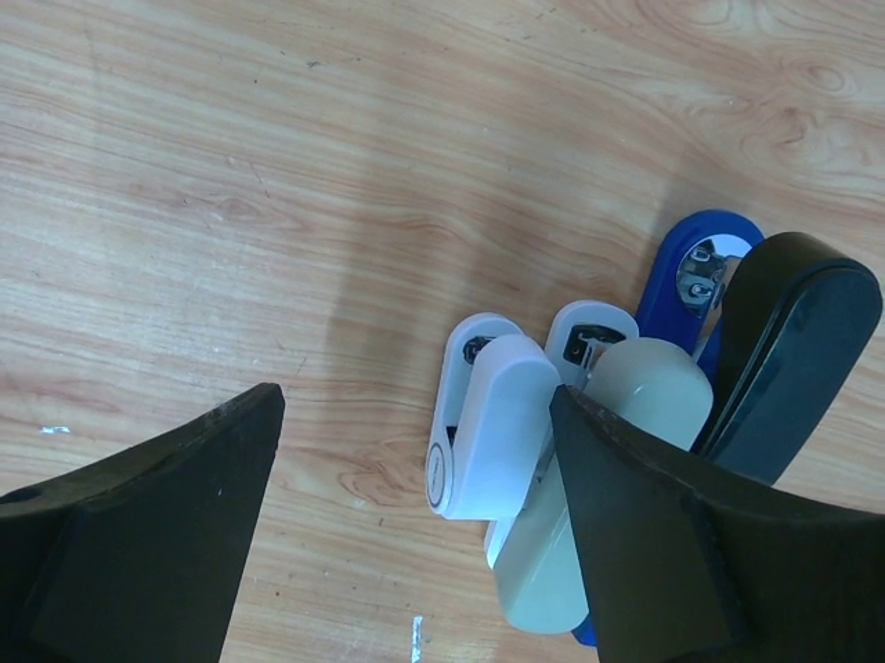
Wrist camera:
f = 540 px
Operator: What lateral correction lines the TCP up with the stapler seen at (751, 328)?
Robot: 86 millimetres to the right
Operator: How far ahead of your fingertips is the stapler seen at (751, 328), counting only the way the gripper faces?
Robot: 6 millimetres
